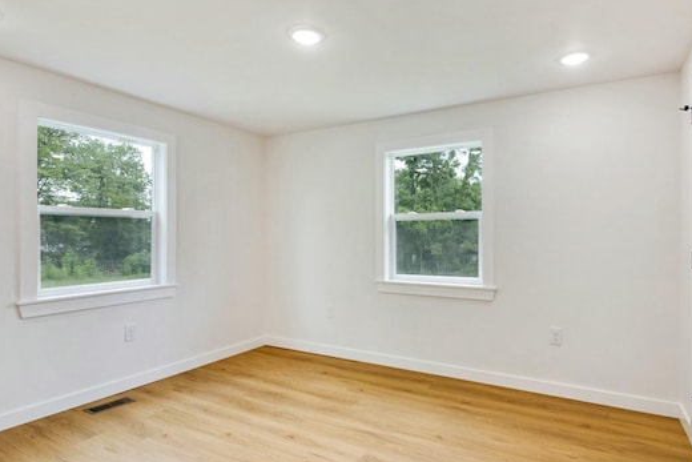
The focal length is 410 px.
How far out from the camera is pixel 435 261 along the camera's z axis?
3677 mm

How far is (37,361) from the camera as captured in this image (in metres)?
2.88

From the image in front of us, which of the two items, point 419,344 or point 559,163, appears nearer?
point 559,163

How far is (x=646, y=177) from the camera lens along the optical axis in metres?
2.66

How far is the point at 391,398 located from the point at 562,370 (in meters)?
1.32

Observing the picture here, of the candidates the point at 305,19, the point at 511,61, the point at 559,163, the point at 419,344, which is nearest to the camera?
the point at 305,19

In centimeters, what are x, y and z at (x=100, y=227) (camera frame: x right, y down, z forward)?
(-190, -3, 333)

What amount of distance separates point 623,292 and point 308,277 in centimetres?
288

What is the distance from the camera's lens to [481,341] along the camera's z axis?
3318 mm

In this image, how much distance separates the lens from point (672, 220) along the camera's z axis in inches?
101

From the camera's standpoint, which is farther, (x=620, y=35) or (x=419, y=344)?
(x=419, y=344)

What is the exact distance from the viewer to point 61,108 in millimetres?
3014

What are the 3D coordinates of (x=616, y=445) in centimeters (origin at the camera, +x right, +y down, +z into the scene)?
(157, 124, 221)

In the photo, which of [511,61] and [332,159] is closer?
[511,61]

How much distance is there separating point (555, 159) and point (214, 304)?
3.36m

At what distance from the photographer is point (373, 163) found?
155 inches

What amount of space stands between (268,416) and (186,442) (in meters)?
0.53

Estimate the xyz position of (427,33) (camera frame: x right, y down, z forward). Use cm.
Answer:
(46, -108, 223)

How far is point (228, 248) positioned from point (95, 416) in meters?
1.84

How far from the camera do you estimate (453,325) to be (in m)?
3.46

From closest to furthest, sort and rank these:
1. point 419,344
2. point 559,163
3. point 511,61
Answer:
1. point 511,61
2. point 559,163
3. point 419,344

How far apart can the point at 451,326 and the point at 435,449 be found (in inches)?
52.3

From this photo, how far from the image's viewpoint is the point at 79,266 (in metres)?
3.20
